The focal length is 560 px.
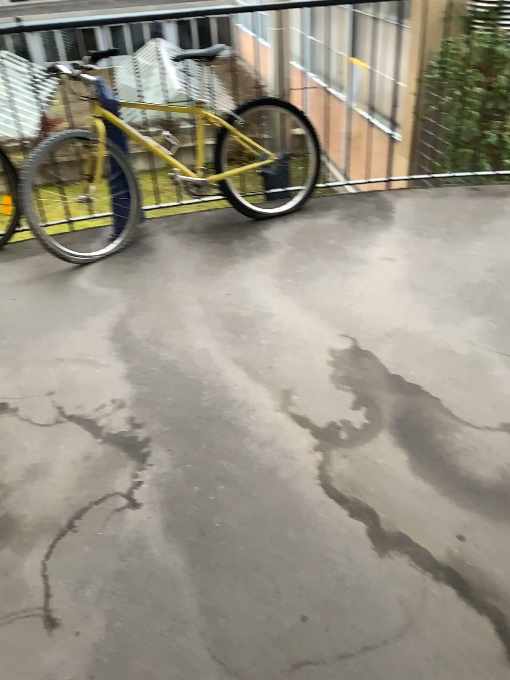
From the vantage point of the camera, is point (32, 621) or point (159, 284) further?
point (159, 284)

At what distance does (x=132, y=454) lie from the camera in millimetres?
1805

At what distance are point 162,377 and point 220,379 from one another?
0.22 metres

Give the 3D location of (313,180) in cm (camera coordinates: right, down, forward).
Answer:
(35, -89, 329)

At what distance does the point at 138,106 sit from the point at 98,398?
5.27 feet

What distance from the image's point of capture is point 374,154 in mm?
3279

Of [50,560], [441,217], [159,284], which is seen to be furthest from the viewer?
[441,217]

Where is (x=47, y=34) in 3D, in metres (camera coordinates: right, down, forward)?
(-0.99, -1.43, 2.70)

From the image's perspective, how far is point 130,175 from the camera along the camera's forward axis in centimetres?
295

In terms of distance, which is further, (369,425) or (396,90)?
(396,90)

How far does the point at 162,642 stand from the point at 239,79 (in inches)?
104

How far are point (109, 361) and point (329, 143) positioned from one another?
1852 mm

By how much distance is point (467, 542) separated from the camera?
1483 millimetres

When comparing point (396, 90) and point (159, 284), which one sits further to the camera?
point (396, 90)

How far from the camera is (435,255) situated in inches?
109

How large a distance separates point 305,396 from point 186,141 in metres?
1.65

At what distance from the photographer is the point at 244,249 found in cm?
292

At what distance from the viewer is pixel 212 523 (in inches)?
62.0

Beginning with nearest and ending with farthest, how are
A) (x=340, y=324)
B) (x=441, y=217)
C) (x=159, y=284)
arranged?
1. (x=340, y=324)
2. (x=159, y=284)
3. (x=441, y=217)

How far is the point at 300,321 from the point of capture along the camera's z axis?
2365 millimetres

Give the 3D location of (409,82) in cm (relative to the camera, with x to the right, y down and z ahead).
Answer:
(86, -138, 312)

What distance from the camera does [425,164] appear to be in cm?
335

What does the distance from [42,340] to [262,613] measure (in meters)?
1.49
